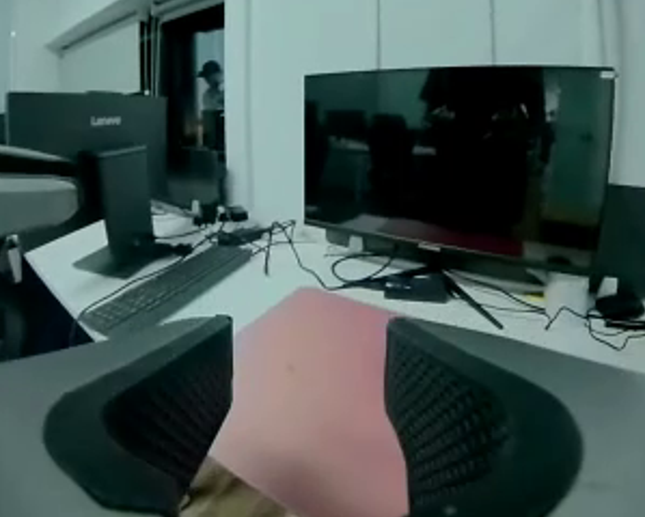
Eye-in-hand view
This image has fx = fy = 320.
what is distance of the spot at [380, 285] to the camera
I need it in cm. Tell me briefly.

It's about 72.6 centimeters away.

Please determine whether the spot at [458, 48] is closer to the camera than the spot at [104, 382].

No.

Is the spot at [216, 188] or the spot at [328, 207] the nearer one? Tell me briefly.

Going with the spot at [328, 207].

Camera-to-spot at [335, 328] range (cm)? Tell me briefly.

That's 59.9 centimeters.

Let me check the distance from the spot at [557, 207] to the spot at [216, 188]. I need it in cm. Tell me briefly.

About 98.7 centimeters apart.

At what distance from the camera does the spot at [557, 207] appear (cm)? Tell me briefly.

50.2 centimeters from the camera.

How far does the spot at [104, 382] sit from the spot at [458, 48] (cm)? Tell me briefly.

Estimated: 86.5 centimeters.

Estimate how far the spot at [328, 207] lies from the spot at [380, 285] in the physical scene. I need it in cm. Tell me briefly.

It's about 21.0 centimeters.

